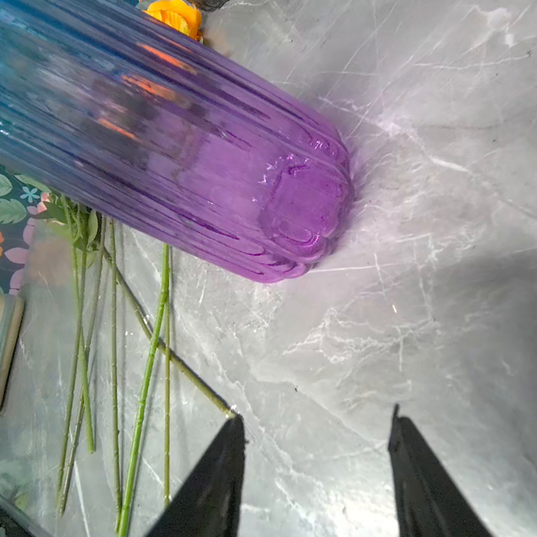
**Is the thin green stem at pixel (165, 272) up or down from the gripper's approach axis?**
Down

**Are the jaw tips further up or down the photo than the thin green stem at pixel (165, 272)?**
Down

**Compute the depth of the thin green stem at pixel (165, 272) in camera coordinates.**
Roughly 0.317 m

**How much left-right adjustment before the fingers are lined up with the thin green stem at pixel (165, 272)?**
Left by 0.135 m

